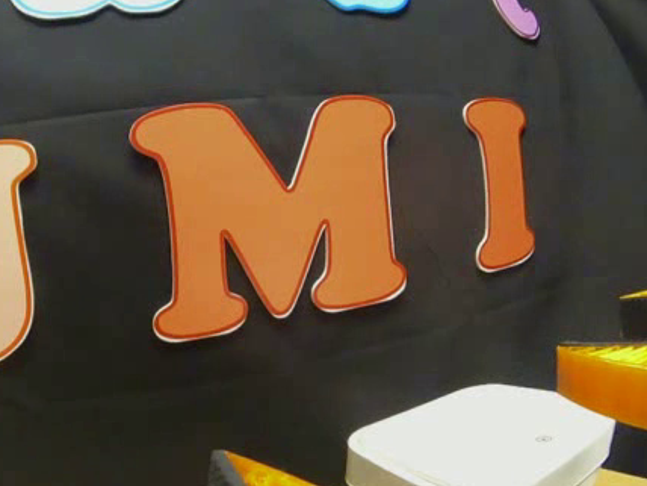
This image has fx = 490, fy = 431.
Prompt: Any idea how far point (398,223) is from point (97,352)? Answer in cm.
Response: Approximately 42.5 centimeters

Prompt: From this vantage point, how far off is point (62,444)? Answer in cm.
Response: Approximately 50.8 centimeters

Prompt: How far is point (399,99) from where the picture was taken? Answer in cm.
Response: Approximately 64.3 centimeters

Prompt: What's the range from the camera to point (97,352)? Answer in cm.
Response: Approximately 50.8 centimeters

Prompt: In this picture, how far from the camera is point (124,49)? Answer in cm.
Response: Approximately 49.4 centimeters

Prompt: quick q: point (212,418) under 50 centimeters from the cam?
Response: No

